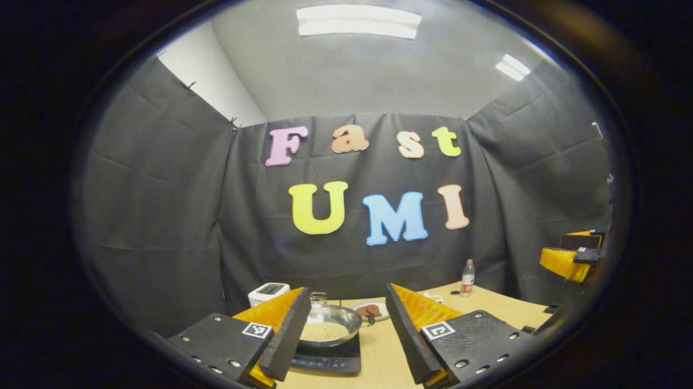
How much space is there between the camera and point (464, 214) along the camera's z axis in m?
1.00

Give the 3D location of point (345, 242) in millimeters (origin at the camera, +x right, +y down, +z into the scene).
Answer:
(-5, 312, 984)

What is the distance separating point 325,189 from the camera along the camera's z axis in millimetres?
1075

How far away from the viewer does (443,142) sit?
1.18 m

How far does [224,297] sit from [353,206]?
1142 mm

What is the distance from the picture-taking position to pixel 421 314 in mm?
82

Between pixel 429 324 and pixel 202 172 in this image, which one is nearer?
pixel 429 324

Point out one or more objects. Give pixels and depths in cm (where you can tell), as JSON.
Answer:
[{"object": "pot", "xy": [329, 325], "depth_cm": 49.1}, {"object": "small plate", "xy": [371, 311], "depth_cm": 65.0}, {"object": "induction cooktop", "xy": [327, 359]}, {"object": "bottle", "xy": [467, 278], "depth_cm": 63.9}, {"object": "desk", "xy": [383, 364]}]

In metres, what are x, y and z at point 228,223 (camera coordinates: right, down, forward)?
(-0.770, 0.206, 0.974)

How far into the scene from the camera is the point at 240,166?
1.12 m

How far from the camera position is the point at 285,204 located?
1044mm

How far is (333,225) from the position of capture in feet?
3.29

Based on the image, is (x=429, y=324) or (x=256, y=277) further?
(x=256, y=277)

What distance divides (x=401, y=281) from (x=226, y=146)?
1.67m

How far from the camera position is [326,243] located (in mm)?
979

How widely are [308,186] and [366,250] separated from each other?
21.90 inches

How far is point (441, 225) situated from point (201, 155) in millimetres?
1661

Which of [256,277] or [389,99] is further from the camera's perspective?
[389,99]
